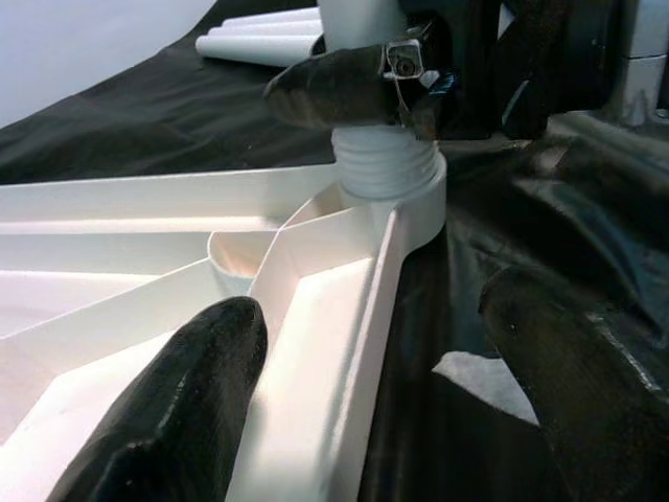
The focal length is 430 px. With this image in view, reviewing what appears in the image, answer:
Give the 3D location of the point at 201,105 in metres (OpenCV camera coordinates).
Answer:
(-0.146, -0.155, 0.440)

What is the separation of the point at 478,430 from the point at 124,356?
0.537 ft

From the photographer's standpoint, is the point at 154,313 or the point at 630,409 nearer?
the point at 630,409

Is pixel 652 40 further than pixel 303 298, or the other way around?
pixel 303 298

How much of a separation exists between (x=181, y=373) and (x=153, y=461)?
0.57 inches

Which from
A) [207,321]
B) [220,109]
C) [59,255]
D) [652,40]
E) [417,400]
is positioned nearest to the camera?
[207,321]

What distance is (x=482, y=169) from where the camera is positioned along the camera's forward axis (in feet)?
0.831

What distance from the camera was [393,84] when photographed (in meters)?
0.143

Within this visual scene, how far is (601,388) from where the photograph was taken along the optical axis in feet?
0.215

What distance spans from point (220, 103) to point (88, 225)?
0.643ft

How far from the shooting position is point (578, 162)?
0.776 feet

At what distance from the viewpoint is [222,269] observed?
0.208 meters

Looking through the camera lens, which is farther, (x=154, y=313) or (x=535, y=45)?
(x=154, y=313)

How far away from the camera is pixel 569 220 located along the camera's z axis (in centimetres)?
21.0

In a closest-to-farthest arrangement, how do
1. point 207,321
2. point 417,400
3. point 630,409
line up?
point 630,409 < point 207,321 < point 417,400

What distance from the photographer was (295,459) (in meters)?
0.153

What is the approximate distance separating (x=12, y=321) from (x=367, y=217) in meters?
0.218

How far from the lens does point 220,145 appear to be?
361 mm

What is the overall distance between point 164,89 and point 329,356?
0.459 meters

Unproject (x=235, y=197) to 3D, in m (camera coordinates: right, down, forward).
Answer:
(-0.064, -0.034, 0.257)

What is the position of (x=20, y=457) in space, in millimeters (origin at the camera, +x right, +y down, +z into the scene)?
(-136, 86, 179)

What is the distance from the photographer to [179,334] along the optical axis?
0.261 feet
